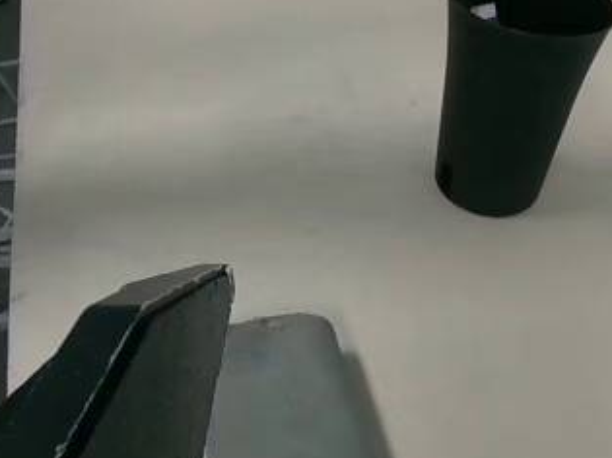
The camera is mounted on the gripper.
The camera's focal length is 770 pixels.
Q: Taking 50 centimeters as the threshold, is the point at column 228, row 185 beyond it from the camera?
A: no
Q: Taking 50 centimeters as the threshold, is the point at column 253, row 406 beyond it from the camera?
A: no
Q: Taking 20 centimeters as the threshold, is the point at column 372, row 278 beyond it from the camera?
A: yes
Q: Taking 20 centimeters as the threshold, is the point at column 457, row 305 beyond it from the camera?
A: yes
